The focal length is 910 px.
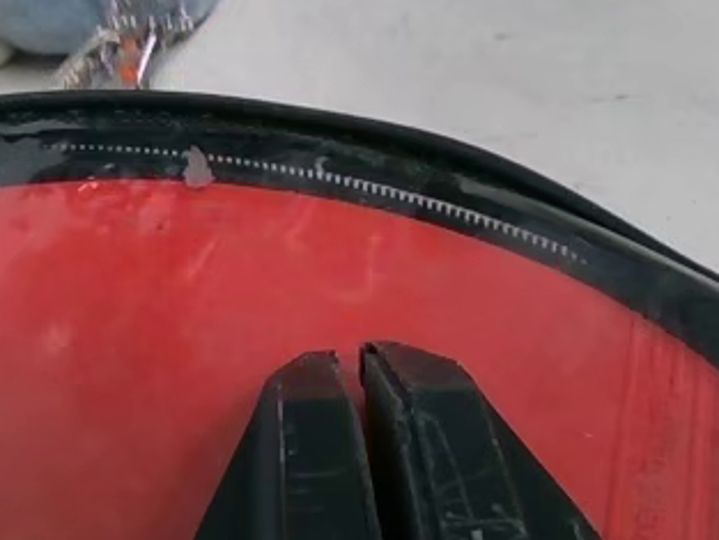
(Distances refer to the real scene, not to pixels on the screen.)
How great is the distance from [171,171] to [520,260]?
0.167 ft

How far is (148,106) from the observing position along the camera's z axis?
13.8 cm

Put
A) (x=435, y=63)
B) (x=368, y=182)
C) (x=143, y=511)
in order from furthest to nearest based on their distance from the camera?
1. (x=435, y=63)
2. (x=368, y=182)
3. (x=143, y=511)

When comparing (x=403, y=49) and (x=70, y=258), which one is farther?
(x=403, y=49)

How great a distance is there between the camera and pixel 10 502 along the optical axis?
96 millimetres

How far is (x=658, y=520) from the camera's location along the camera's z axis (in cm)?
10.1

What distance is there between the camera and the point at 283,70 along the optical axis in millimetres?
185

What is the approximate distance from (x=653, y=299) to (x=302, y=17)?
10.9 cm

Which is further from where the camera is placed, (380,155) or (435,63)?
(435,63)

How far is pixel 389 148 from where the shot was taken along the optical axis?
0.14 metres

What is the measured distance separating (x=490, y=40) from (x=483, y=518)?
0.14m

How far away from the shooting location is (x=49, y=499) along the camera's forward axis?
0.10m

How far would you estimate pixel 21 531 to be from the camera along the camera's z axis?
9.4 centimetres

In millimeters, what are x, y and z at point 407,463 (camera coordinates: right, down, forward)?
(4, 16, 74)

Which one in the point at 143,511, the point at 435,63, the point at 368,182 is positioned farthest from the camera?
the point at 435,63

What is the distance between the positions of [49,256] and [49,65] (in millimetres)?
76

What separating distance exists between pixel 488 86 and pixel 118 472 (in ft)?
0.39

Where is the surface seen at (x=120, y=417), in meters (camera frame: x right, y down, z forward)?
(-0.028, 0.017, 0.105)

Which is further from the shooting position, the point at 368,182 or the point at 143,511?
the point at 368,182

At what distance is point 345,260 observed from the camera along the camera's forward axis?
0.12m

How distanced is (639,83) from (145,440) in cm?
13.0

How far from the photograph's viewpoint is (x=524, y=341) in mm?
115

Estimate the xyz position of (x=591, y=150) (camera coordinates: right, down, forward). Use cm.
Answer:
(4.3, -2.2, 17.5)
